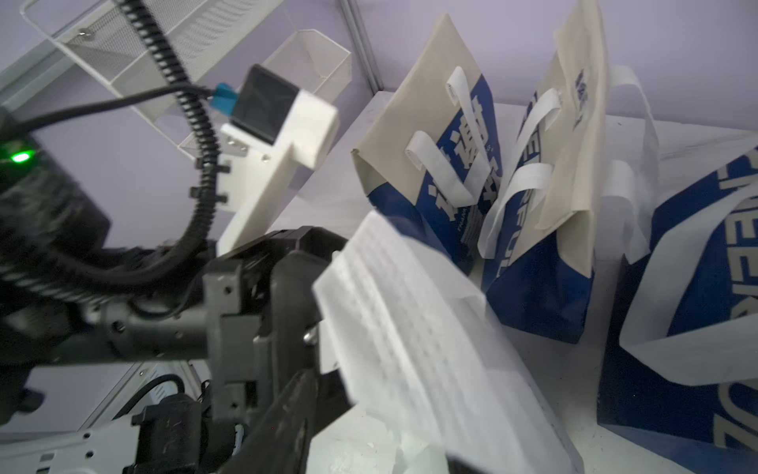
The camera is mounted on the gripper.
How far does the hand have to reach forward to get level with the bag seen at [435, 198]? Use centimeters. 21.7
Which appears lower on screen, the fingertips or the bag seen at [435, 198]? the fingertips
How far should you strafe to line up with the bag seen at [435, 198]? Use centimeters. 6.5 right
